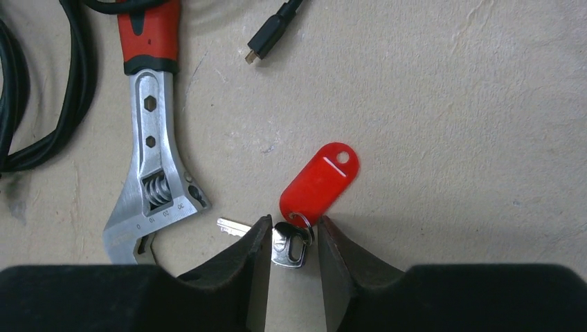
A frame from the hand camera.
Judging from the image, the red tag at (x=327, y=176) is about 1.9 inches long.
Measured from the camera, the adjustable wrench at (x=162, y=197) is 6.3 inches away.
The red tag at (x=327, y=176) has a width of 0.9 inches.
